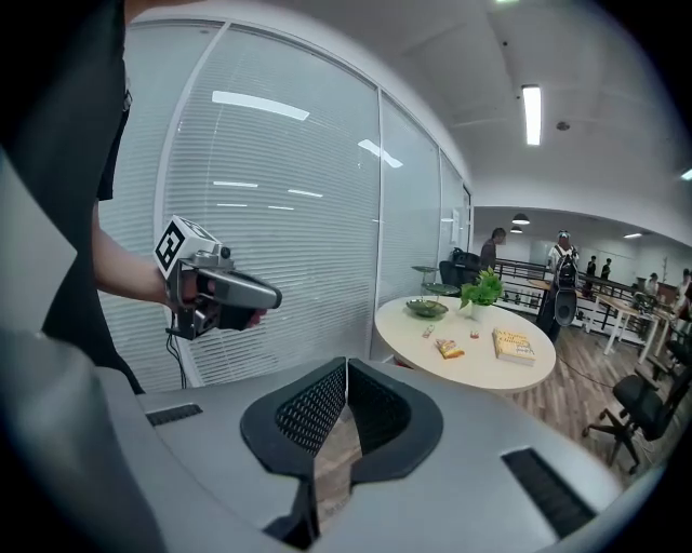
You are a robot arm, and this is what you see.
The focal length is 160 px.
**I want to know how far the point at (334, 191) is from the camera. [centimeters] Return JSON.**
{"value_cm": 77.5}

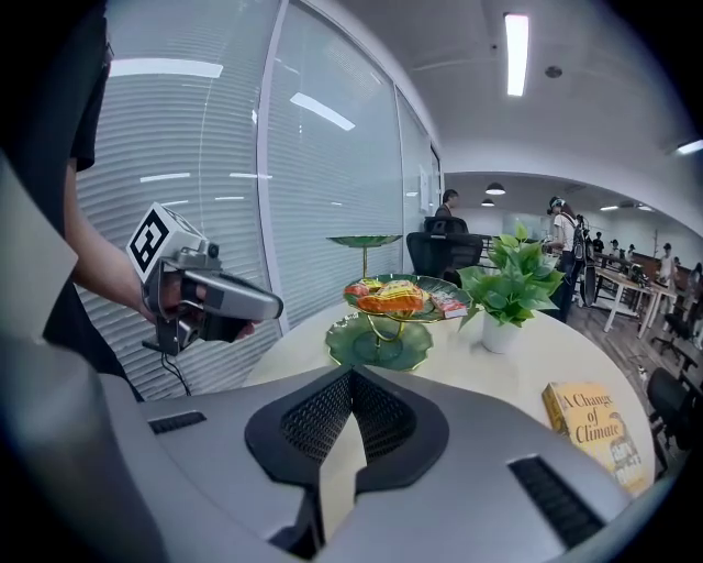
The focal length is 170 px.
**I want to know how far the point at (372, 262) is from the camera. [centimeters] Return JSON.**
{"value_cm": 101.2}

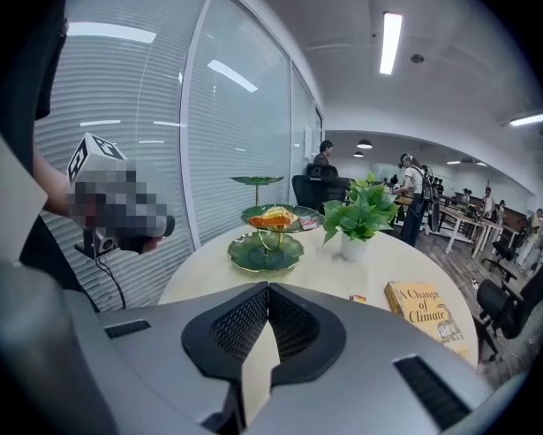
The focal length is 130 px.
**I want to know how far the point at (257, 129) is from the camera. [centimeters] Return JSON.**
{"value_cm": 79.5}

